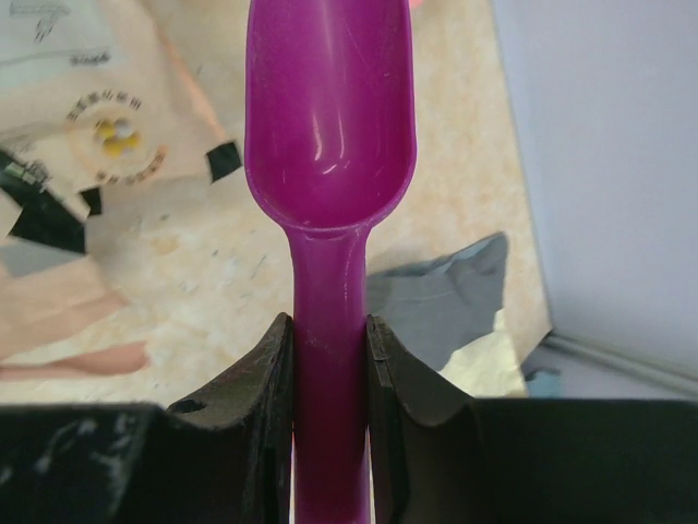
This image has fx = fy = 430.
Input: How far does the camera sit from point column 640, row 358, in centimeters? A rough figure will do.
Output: I'd say 61 centimeters.
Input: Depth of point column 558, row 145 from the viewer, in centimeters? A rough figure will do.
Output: 52 centimeters, roughly.
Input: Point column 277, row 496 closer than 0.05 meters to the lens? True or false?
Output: false
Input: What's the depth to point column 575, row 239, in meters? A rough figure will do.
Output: 0.58 meters from the camera.
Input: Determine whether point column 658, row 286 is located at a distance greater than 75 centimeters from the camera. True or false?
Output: false
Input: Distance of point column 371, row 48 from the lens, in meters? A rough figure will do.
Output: It's 0.15 meters away.
